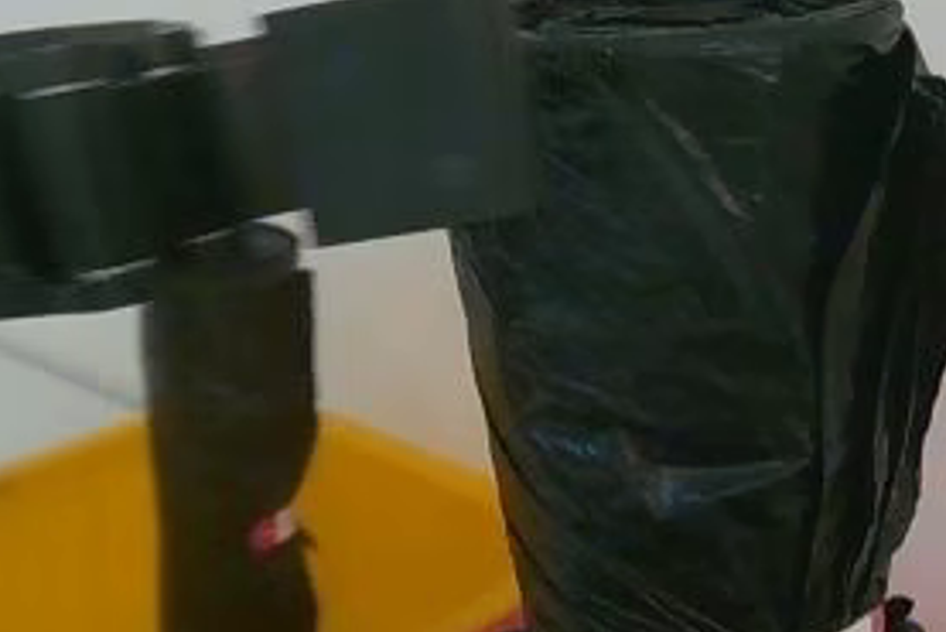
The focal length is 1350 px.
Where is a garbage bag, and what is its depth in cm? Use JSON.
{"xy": [718, 312], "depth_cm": 12.8}
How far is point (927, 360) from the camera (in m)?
0.142
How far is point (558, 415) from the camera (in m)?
0.138
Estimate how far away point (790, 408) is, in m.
0.133
